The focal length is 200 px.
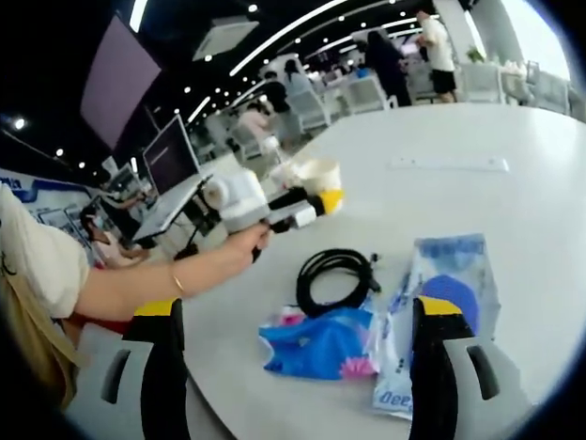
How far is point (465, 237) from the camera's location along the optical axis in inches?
6.70

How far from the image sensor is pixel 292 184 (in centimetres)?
37.2

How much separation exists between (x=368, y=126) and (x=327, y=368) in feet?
2.665

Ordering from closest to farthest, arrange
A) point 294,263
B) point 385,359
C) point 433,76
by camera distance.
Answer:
1. point 385,359
2. point 294,263
3. point 433,76

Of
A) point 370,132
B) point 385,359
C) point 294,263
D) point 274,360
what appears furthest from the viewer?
point 370,132

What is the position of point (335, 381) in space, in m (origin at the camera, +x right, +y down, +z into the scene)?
(0.044, 0.170, 0.155)

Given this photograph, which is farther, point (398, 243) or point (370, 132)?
point (370, 132)

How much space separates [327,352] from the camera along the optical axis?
0.161 m

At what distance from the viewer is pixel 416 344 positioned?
0.202ft

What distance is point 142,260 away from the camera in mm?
1340

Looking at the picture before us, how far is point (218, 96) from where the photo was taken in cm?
388.3

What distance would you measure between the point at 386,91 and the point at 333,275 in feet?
8.473

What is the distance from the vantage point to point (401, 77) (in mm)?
1637

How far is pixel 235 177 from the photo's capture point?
0.778 feet

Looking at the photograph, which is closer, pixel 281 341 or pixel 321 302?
pixel 281 341

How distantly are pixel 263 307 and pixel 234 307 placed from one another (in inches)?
2.43

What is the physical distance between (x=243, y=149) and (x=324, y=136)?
2.117 meters

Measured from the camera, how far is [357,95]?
183.9 cm

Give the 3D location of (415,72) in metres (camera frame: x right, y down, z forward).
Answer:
(1.381, -1.650, 1.462)

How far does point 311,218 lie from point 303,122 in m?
2.436

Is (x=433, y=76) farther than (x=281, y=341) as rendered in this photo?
Yes

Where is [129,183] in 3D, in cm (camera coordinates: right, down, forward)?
(-358.5, -75.7, 321.3)

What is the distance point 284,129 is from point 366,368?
320.6 centimetres
